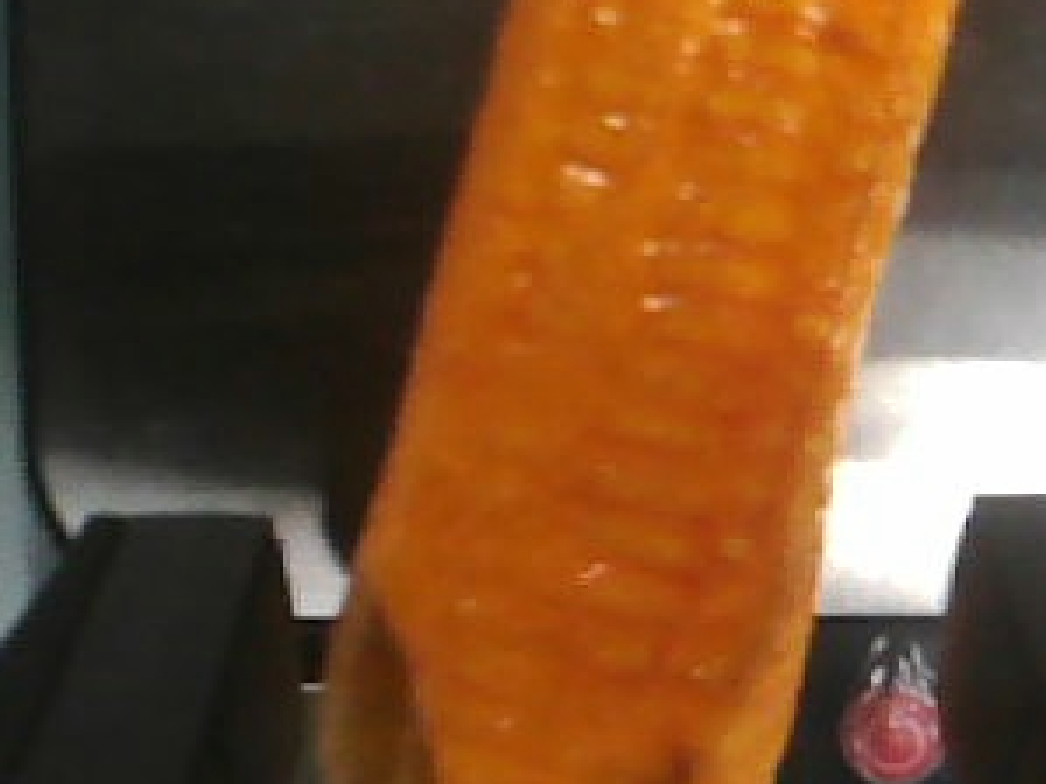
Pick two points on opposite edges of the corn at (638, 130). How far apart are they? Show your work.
Physical size ≈ 3.4 cm
Endpoints: (487, 90), (899, 201)
Size in the image = √((899 − 487)² + (201 − 90)²) = 427 px
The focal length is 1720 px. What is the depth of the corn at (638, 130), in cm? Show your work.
Depth = focal length × physical size / size in the image = 1720 × 3.4 / 427 = 13.7 cm
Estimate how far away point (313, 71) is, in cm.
17.3
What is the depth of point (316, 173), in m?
0.174
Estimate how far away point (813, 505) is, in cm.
13.6
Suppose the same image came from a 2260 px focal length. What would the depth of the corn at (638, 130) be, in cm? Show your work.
Depth = focal length × physical size / size in the image = 2260 × 3.4 / 427 = 18.0 cm
